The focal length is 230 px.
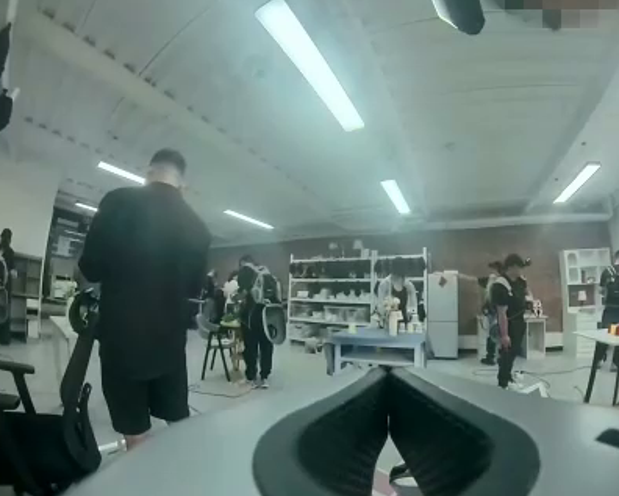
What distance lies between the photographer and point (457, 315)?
344.4 centimetres

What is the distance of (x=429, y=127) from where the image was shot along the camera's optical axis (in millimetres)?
2192

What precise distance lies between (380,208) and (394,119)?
267.5cm

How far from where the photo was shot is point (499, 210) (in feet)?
11.677

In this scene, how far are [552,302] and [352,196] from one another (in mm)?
4327

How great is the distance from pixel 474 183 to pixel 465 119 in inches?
61.47

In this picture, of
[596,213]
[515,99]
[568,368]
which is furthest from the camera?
[596,213]

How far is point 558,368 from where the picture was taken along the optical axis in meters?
1.926

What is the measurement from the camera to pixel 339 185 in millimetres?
3879

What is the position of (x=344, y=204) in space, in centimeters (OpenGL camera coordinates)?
(67.8, 88.1, -465.9)

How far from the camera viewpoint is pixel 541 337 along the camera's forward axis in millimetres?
2587

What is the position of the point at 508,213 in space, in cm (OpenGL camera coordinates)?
(374.5, 72.6, -344.0)

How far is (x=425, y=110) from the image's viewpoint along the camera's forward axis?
197.4cm

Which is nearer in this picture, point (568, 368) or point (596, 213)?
point (568, 368)

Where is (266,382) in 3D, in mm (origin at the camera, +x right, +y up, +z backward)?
(-578, -1586, -2665)

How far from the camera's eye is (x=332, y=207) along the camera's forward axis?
192.20 inches

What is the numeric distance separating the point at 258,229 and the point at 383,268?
3.216 m

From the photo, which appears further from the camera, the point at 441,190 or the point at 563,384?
the point at 441,190

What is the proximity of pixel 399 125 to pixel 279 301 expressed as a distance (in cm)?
232.9

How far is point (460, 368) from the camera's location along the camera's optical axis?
2876mm

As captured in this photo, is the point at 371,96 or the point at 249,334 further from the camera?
the point at 249,334

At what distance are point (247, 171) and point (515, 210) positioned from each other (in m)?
4.865

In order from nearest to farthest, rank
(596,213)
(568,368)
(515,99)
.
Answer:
(515,99), (568,368), (596,213)
